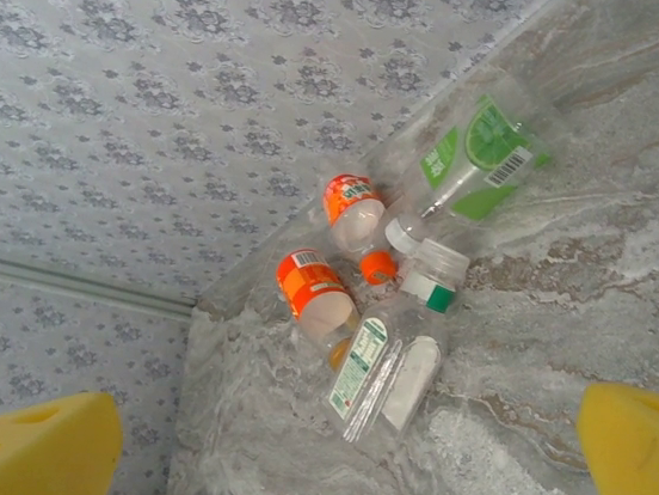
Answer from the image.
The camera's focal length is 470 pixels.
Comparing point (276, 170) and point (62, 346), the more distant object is point (62, 346).
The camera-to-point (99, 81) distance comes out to 483 mm.
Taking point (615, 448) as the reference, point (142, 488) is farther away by 704 mm.
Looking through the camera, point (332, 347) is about 452 mm away.
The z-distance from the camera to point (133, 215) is 695 mm.
